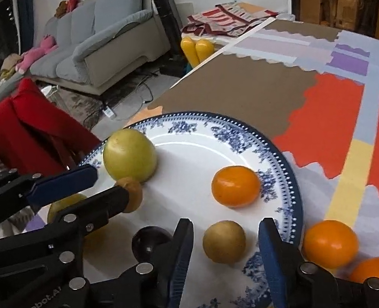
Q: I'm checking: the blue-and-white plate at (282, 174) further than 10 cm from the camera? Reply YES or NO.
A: YES
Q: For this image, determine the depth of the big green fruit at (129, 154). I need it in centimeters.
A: 18.2 cm
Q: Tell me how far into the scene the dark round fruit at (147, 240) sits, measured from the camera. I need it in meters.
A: 0.141 m
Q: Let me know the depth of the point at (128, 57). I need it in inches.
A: 66.9 in
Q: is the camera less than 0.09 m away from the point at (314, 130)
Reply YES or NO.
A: NO
